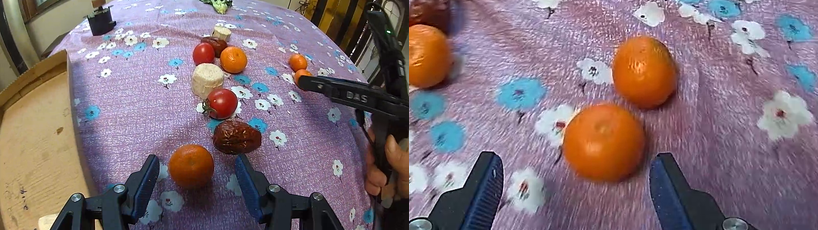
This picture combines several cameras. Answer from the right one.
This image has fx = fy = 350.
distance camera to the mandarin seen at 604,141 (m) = 0.135
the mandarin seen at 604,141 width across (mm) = 36
